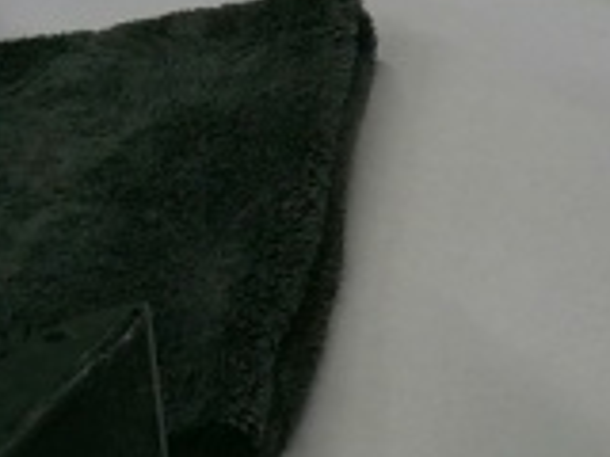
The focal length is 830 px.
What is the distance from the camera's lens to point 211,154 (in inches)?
8.12

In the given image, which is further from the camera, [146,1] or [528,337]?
[146,1]

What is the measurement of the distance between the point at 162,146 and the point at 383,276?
0.214 feet

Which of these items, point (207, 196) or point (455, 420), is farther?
point (207, 196)

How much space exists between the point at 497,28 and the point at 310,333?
0.112 m

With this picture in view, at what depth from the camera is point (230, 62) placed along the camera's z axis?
231mm

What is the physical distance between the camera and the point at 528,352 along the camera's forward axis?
0.531ft

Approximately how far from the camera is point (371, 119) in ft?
0.737

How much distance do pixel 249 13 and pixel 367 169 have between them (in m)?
0.061

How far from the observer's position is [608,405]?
0.148 meters

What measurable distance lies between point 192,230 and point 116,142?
0.134 feet

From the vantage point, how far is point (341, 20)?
217 mm

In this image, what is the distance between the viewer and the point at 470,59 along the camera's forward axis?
22.8 cm

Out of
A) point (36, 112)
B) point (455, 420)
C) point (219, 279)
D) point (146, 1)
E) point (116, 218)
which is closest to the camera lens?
point (455, 420)

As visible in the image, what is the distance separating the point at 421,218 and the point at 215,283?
5.1 centimetres

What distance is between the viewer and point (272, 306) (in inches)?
6.65

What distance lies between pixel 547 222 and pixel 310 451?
2.84 inches

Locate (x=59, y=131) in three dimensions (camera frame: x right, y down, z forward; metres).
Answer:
(-0.063, -0.025, 0.233)

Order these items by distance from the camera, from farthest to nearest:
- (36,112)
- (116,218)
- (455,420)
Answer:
(36,112), (116,218), (455,420)

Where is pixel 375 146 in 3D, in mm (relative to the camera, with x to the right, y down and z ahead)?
(19, -21, 217)

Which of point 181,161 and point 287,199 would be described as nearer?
point 287,199

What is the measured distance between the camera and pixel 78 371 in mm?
81

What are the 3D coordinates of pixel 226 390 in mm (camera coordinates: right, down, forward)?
(-14, 30, 154)
